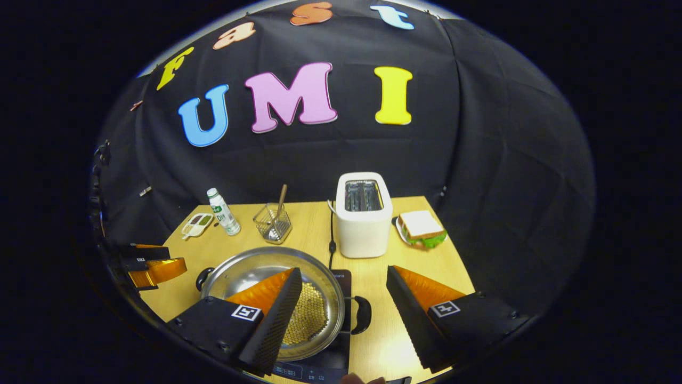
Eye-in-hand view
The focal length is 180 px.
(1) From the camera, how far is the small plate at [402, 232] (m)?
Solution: It's 0.462 m away.
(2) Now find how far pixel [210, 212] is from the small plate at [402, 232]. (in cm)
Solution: roughly 87.8 cm
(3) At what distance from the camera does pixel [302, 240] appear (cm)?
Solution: The depth is 50.9 cm.
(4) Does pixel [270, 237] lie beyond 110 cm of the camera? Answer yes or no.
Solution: no
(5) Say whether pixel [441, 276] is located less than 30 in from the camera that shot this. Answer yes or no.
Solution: yes
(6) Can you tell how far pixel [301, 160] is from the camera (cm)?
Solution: Roughly 71.2 cm from the viewpoint.
